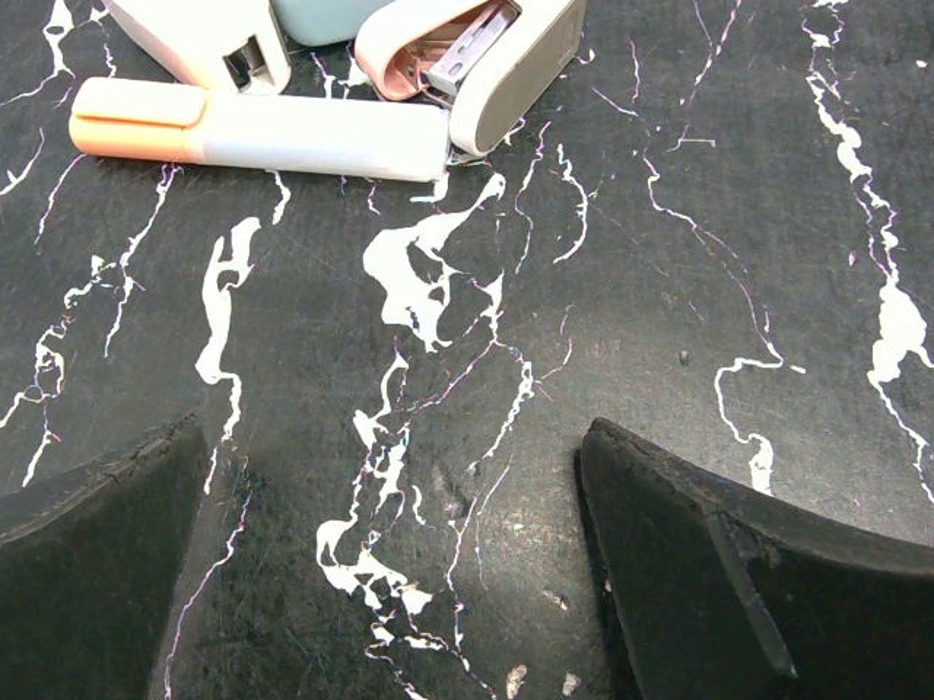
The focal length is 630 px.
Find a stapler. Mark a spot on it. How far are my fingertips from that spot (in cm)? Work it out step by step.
Where the fingertips would meet: pixel (392, 431), depth ≈ 14.9 cm
Stapler: pixel (476, 54), depth ≈ 17.2 cm
Forward = object depth − fingertip depth = 17.2 − 14.9 = 2.3 cm
Right of the fingertips ≈ 2.3 cm
Down from the fingertips ≈ -10.0 cm
Distance = √(forward² + right² + down²) = √(2.3² + 2.3² + (-10.0)²) = 10.5 cm
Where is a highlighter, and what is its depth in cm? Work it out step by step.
Position in the image: (142, 120)
Edge pixels: (72, 114), (449, 144)
Size in the image = √((449 − 72)² + (144 − 114)²) = 378 px
True size ≈ 11.3 cm
Depth = focal length × true size / size in the image = 630 × 11.3 / 378 = 18.8 cm
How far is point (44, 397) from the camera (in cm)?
17.3
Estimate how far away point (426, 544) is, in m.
0.149
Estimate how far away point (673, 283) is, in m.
0.168
